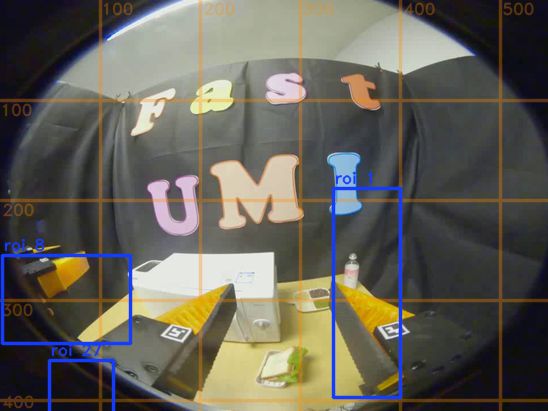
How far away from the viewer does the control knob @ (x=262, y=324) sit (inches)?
Approximately 14.8 inches.

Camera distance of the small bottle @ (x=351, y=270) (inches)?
Approximately 25.4 inches.

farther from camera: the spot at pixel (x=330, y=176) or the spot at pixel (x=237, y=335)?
The spot at pixel (x=330, y=176).

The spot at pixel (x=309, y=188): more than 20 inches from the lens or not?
Yes.

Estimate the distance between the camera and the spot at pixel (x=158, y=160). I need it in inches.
Approximately 27.5 inches.

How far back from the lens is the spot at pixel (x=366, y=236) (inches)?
Approximately 30.2 inches.

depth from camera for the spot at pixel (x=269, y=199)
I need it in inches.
Approximately 29.3 inches.

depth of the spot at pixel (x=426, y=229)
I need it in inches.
Approximately 26.0 inches.

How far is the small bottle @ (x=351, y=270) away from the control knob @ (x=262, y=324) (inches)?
Approximately 17.3 inches.

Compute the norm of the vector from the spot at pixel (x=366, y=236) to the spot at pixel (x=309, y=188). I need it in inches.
Approximately 14.9 inches.

